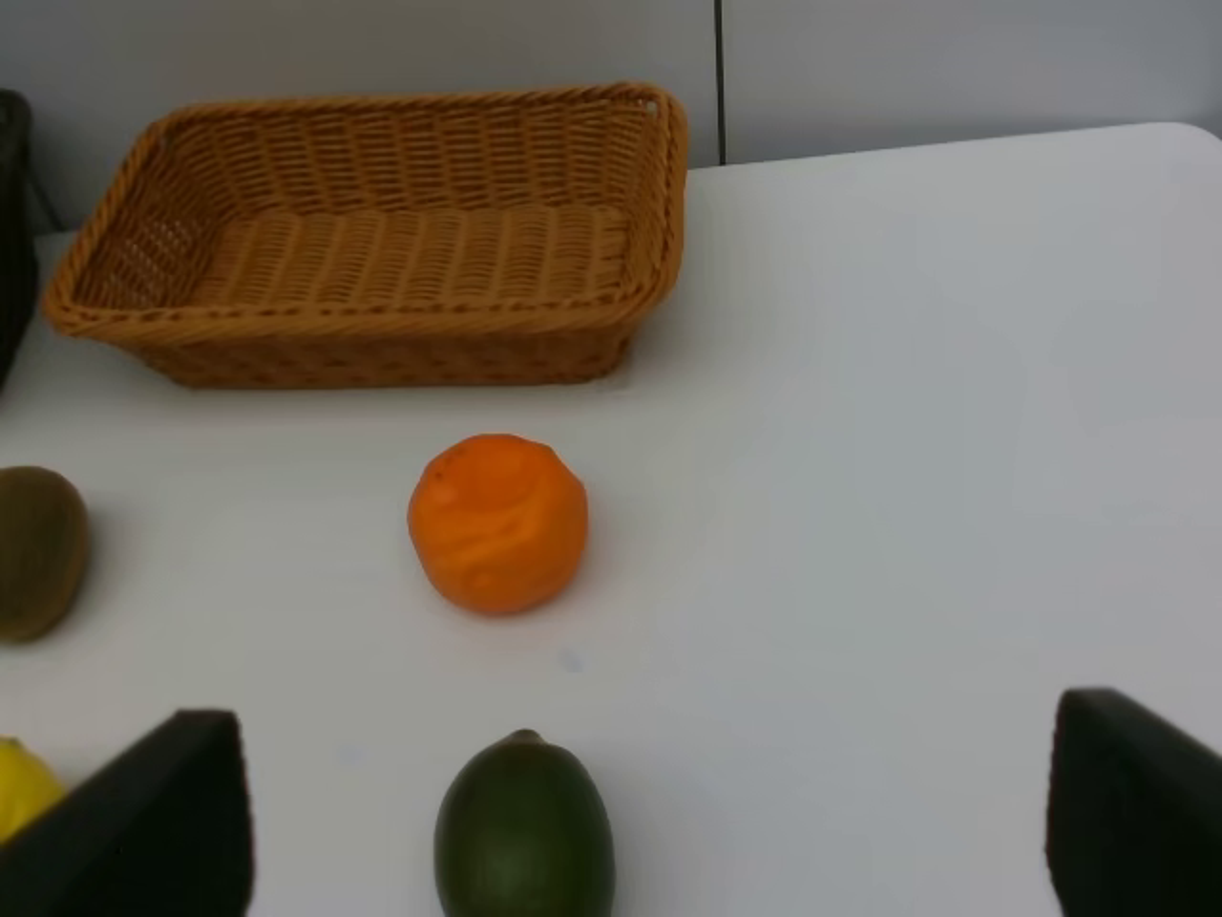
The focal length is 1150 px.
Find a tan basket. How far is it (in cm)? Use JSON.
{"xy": [659, 213], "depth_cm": 53.3}
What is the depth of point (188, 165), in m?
0.640
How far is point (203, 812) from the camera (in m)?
0.108
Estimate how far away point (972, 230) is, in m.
0.607
